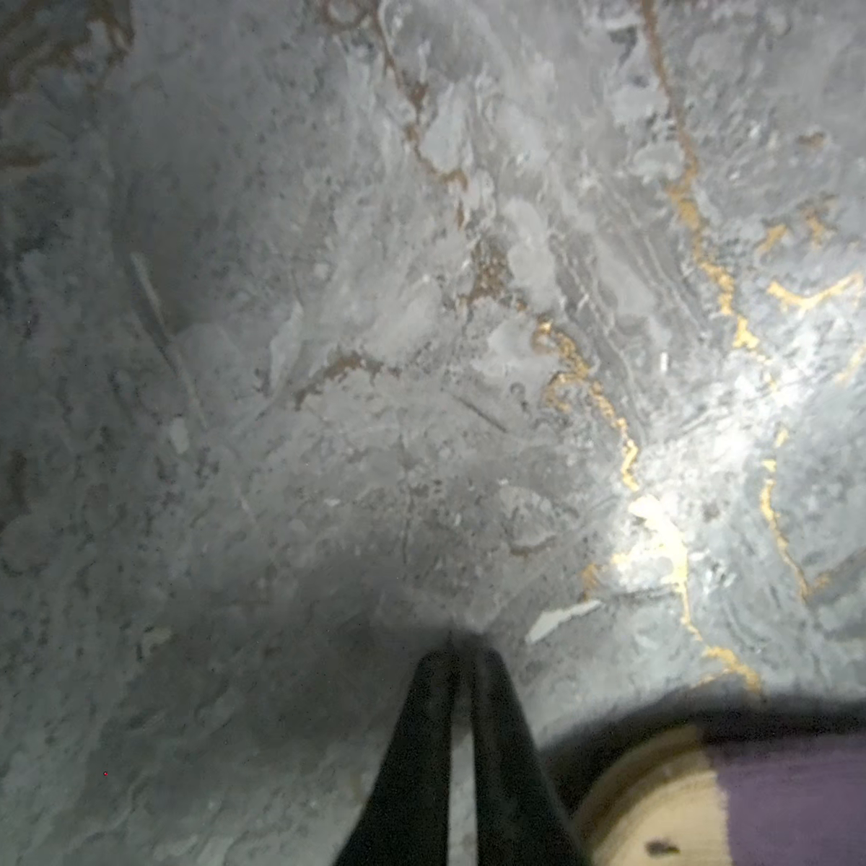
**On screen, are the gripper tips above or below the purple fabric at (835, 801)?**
above

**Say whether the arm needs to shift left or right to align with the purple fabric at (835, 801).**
right

